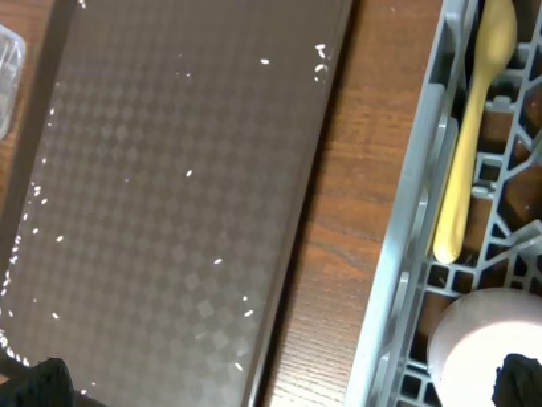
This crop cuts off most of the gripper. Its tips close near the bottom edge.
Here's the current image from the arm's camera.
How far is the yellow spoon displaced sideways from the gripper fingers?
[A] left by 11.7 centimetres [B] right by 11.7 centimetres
B

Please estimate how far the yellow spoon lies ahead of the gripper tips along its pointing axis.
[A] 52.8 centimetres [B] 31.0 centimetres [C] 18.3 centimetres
C

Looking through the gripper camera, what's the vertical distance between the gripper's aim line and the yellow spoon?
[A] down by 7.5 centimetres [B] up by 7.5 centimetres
B

